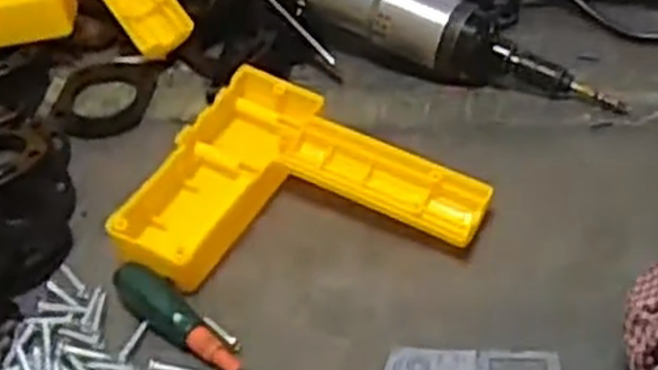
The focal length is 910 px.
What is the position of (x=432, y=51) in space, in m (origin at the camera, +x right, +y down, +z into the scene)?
(0.056, -0.072, 0.485)

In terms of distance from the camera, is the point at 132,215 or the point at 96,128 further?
the point at 96,128

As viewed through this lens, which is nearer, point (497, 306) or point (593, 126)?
point (497, 306)

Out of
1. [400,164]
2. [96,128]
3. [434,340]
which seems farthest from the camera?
[96,128]

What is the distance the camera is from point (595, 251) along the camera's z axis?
399mm

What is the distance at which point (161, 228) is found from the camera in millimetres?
427

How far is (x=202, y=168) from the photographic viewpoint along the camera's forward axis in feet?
1.456

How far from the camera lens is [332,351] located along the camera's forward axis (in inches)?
15.07

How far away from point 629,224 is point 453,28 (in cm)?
13.6

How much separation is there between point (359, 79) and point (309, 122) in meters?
0.066

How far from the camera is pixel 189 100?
49.4 cm

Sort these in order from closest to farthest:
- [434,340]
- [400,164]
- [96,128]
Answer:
[434,340] < [400,164] < [96,128]

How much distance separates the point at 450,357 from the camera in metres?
0.372

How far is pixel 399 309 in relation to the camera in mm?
391

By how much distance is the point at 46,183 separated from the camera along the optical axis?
1.488 ft

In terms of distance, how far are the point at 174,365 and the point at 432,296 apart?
11.1 cm

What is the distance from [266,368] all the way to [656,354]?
153mm

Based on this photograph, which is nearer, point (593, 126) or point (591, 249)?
point (591, 249)

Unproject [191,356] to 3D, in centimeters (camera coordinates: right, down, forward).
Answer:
(-5.6, 7.0, 38.1)

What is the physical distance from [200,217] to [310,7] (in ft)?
0.456

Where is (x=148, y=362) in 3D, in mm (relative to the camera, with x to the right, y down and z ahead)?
(-73, 72, 380)

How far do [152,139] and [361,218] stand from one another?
0.123 meters

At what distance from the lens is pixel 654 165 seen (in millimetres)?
424
